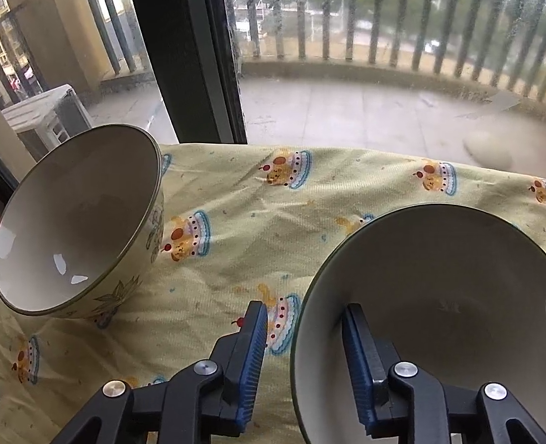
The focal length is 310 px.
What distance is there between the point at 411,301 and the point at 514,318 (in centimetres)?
5.3

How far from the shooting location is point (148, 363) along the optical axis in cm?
15.4

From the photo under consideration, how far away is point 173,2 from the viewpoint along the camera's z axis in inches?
9.90

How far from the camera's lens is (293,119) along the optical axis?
1.489ft

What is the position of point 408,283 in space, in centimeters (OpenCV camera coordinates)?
(5.8, 2.7, 12.2)

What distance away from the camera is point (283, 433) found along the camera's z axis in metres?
0.128

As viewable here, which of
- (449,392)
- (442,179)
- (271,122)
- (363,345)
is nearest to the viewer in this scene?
(449,392)

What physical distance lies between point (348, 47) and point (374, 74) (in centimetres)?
5.4

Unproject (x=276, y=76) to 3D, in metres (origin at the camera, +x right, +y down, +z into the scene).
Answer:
(0.002, -0.205, 0.399)

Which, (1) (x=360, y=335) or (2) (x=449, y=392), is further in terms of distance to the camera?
(1) (x=360, y=335)

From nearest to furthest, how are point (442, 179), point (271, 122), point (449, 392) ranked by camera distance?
point (449, 392)
point (442, 179)
point (271, 122)

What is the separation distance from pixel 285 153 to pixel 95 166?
141 mm

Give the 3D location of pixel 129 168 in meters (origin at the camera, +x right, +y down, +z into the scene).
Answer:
(-0.088, -0.033, 0.170)

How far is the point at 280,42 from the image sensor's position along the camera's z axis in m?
0.353

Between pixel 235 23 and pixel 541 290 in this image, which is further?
pixel 235 23

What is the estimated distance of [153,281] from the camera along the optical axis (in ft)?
0.610

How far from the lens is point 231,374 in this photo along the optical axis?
77 mm

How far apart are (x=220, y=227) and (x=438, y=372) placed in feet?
0.515

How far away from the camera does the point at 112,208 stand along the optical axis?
0.593ft

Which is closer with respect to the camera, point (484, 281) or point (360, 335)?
point (360, 335)

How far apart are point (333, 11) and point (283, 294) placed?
13.01 inches

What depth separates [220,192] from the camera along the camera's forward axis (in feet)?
0.723
